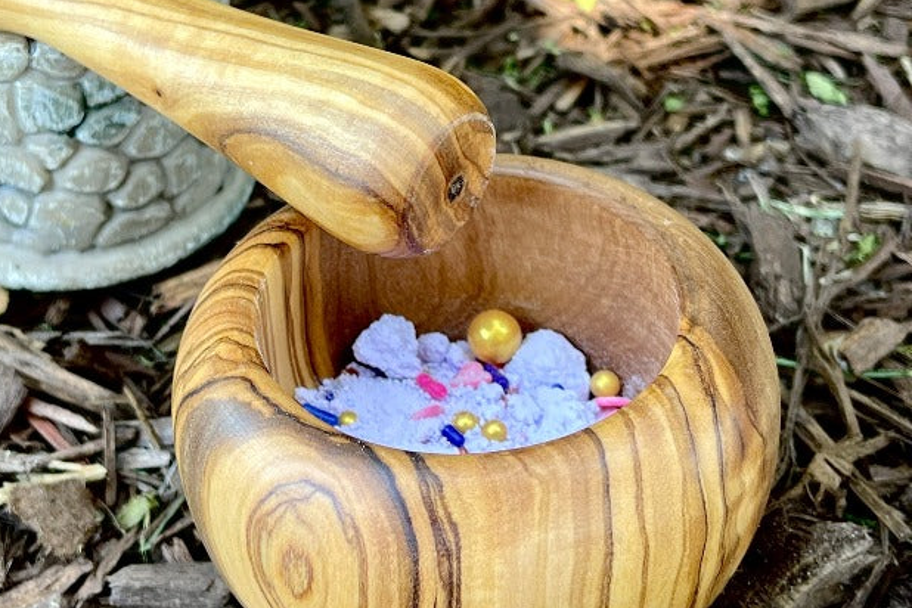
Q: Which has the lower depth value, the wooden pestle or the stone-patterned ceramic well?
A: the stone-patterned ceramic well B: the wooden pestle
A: B
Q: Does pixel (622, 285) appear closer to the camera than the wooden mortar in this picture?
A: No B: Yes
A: A
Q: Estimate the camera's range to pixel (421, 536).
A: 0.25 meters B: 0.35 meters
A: B
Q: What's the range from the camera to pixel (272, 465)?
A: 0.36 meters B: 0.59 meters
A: A
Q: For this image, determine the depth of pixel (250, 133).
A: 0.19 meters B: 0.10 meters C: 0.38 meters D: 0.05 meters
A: C
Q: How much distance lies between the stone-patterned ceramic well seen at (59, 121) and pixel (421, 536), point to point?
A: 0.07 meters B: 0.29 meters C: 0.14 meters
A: C
